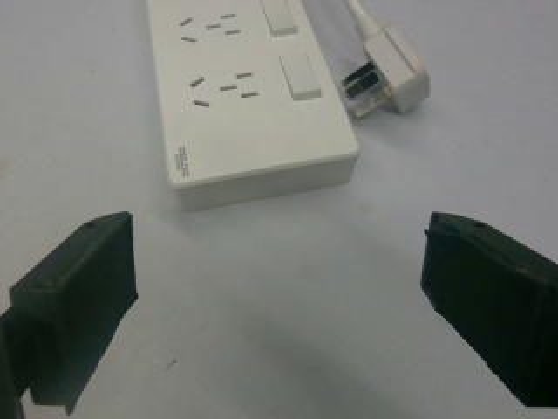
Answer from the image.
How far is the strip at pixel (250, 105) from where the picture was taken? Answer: Estimated at 17.7 cm.
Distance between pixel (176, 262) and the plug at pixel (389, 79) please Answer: roughly 13.1 cm
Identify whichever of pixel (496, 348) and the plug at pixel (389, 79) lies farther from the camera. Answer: Probably the plug at pixel (389, 79).
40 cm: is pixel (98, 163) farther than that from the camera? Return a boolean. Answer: false
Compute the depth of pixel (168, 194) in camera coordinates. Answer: Around 18.2 cm.
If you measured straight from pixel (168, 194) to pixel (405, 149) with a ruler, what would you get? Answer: Roughly 12.3 cm in a straight line.
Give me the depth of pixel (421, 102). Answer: The camera is 21.6 cm from pixel (421, 102).
